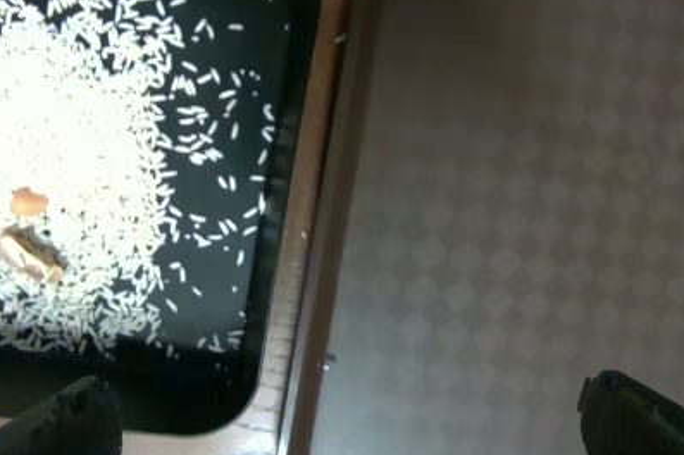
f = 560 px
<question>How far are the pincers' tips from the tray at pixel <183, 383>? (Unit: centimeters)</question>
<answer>approx. 16.2 cm</answer>
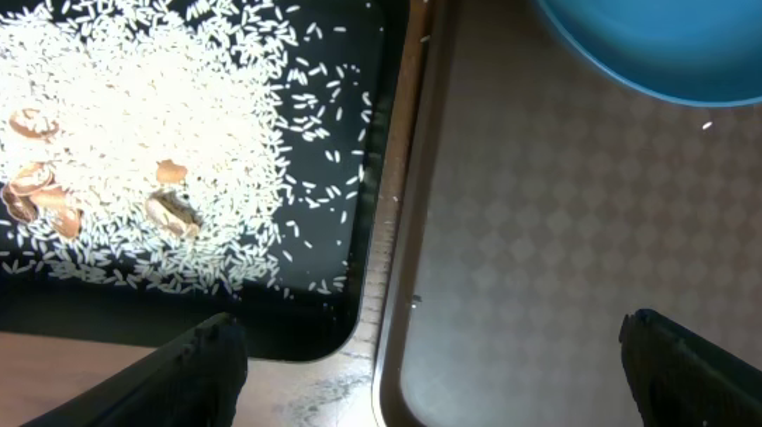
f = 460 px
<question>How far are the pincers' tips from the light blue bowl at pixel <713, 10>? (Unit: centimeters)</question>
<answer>approx. 25.5 cm</answer>
